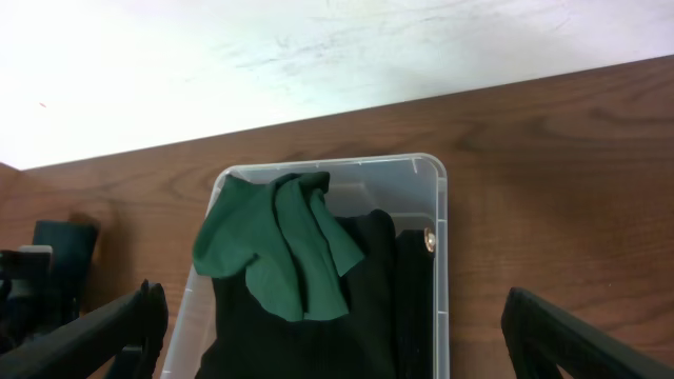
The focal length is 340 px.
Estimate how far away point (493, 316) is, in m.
0.382
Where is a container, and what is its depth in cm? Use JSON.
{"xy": [394, 183], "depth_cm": 39.5}
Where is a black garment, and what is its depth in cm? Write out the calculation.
Position in the image: (413, 290)
Edges: (395, 304), (432, 304)
Size in the image = 432 − 395 = 37 px
Real size ≈ 3.3 cm
Distance = focal length × real size / size in the image = 340 × 3.3 / 37 = 30.3 cm
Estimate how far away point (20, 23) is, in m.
0.458
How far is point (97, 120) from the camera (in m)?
0.643
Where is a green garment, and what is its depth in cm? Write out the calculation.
Position in the image: (272, 233)
Edges: (275, 180), (279, 315)
Size in the image = √((279 − 275)² + (315 − 180)²) = 135 px
Real size ≈ 13.6 cm
Distance = focal length × real size / size in the image = 340 × 13.6 / 135 = 34.3 cm
